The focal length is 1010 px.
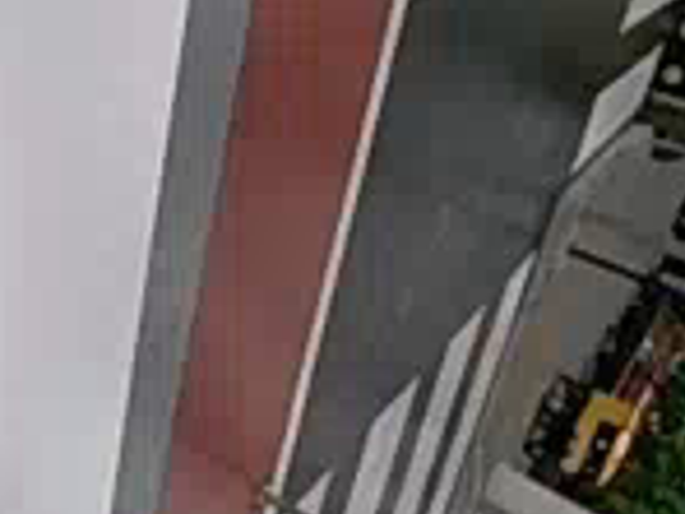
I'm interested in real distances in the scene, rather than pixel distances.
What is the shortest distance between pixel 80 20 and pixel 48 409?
206mm

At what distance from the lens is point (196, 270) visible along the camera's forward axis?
252.2cm

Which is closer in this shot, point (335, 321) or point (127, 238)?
point (127, 238)

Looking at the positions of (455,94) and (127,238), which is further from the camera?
(455,94)

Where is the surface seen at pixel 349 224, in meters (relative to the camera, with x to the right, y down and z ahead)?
(0.010, -0.111, 3.388)

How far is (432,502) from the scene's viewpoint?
21.451ft

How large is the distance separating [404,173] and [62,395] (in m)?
3.229

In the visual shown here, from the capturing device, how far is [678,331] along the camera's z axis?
39.646 ft

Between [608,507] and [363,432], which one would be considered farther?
[608,507]

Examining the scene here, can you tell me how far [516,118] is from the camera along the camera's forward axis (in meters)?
4.809

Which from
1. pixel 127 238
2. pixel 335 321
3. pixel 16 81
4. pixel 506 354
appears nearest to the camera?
pixel 16 81

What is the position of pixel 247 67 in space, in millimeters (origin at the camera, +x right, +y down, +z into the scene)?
(-223, -446, 2340)

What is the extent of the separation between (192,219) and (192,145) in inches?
8.73

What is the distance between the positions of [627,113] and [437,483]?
9.699ft

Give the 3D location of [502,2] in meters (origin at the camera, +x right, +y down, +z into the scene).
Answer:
(0.583, -0.967, 3.934)

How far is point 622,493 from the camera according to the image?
9960mm

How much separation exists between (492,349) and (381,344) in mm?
2209

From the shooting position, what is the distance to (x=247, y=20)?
2.250m

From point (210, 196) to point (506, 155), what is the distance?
2.715 meters

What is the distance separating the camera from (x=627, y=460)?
10.157m

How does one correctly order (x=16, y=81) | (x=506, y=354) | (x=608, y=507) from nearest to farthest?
(x=16, y=81)
(x=506, y=354)
(x=608, y=507)

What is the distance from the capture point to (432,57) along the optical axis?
3.476 metres

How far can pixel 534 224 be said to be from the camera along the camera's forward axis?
19.984 ft
